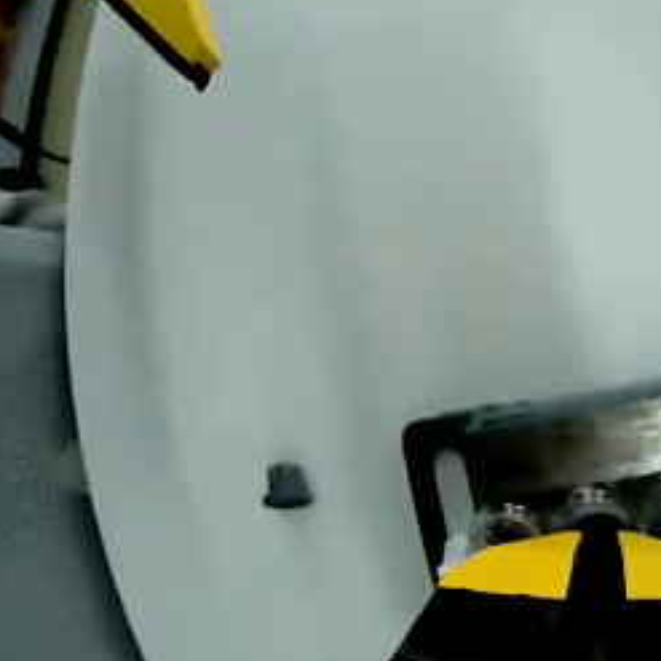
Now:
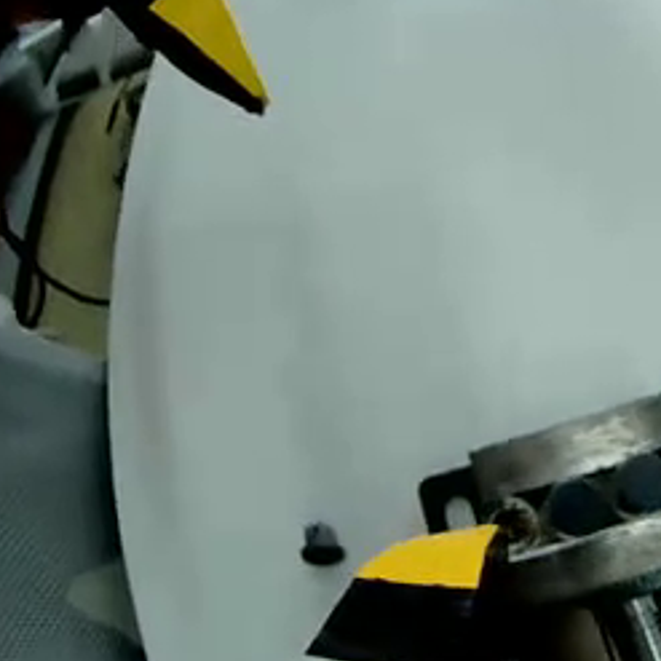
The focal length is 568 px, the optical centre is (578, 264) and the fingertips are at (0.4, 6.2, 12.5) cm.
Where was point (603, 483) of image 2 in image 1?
[636, 509]
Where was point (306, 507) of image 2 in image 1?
[276, 444]
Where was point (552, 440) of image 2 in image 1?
[576, 430]
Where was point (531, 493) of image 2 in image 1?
[540, 496]
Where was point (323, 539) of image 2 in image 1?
[289, 485]
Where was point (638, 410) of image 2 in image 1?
out of view
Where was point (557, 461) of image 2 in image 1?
[578, 461]
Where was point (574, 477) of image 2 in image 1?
[598, 486]
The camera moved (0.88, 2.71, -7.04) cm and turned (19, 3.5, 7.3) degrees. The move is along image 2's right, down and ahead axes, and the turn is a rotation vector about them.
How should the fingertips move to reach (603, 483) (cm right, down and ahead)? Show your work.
In image 1: (636, 509)
Lens distortion: significant, but it mostly cancels in the depth
Without the rotation = (636, 509) rotated by (-19, -3.5, -7.3) degrees = (662, 767)
Disparity in y = 767 - 483 = 284 px
Pixels from centre = 767 - 264 = 503 px
Depth = (focal length × move down - pixels from centre × move ahead) / disparity = (568 × 2.71 - 503 × (-7.04)) / 284 = (1539.28 - (-3541.12)) / 284 = 5080.4 / 284 = 17.9 cm
Right of the camera ≈ 0.8 cm
Down from the camera ≈ 7.2 cm
From the fingertips = (right, down, depth) - fingertips = (0.8, 7.2, 17.9) - (0.4, 6.2, 12.5) = (0.4, 1.0, 5.4) cm
Between the fingers? no
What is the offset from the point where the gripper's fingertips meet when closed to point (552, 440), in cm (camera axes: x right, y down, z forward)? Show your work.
In image 1: (576, 430)
Lens distortion: small
Without the rotation = (576, 430) rotated by (-19, -3.5, -7.3) degrees = (576, 667)
Disparity in y = 667 - 440 = 227 px
Pixels from centre = 667 - 264 = 403 px
Depth = (focal length × move down - pixels from centre × move ahead) / disparity = (568 × 2.71 - 403 × (-7.04)) / 227 = (1539.28 - (-2837.12)) / 227 = 4376.4 / 227 = 19.3 cm
Right of the camera ≈ -0.9 cm
Down from the camera ≈ 6.2 cm
From the fingertips = (right, down, depth) - fingertips = (-0.9, 6.2, 19.3) - (0.4, 6.2, 12.5) = (-1.3, 0.0, 6.8) cm
Between the fingers? no
